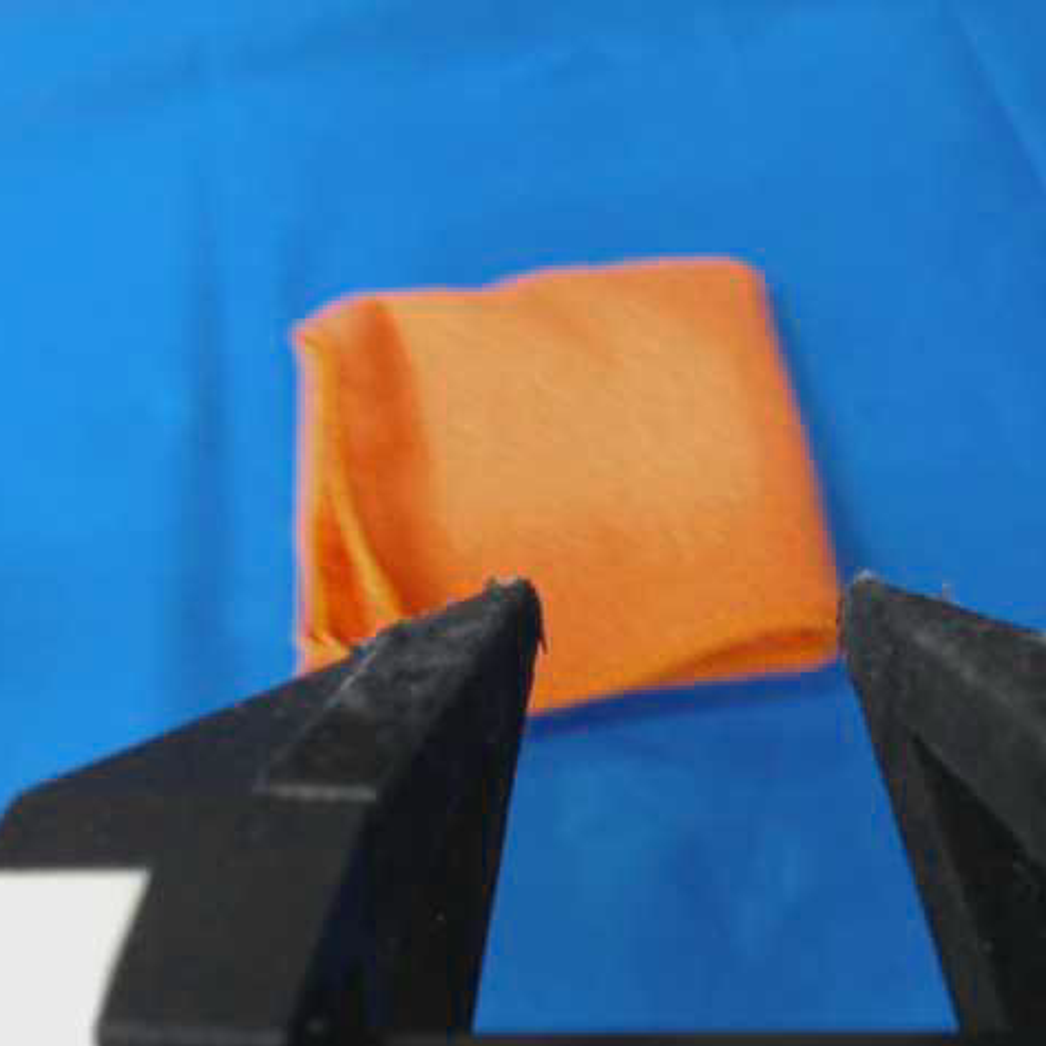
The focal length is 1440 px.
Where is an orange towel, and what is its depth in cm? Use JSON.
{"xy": [587, 432], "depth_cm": 40.3}
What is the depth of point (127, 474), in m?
0.422
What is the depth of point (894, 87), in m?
0.502
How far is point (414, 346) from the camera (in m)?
0.426
